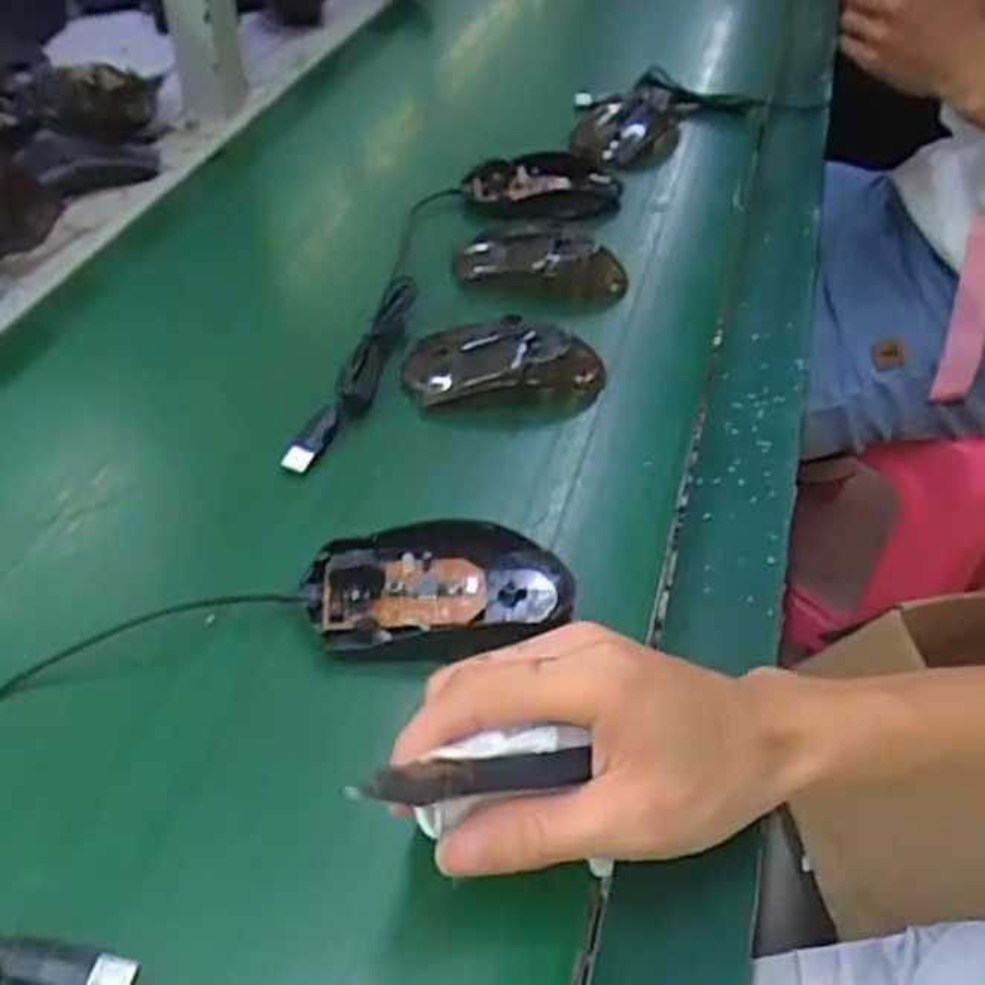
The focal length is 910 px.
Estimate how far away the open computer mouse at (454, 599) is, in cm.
39.2
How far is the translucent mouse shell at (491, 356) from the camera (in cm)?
50.8
